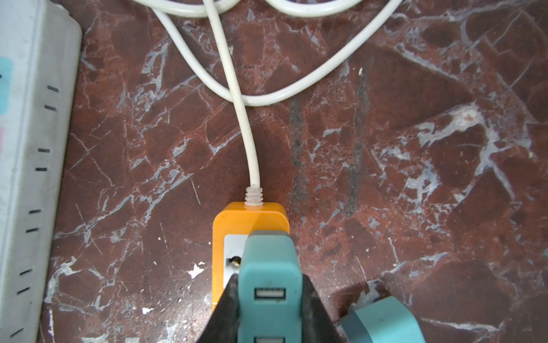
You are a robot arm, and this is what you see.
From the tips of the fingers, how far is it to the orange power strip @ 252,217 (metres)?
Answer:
0.037 m
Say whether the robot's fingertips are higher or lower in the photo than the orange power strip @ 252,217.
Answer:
lower
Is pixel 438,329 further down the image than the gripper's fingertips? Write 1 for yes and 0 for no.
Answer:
1
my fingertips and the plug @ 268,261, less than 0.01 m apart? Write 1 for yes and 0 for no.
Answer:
0
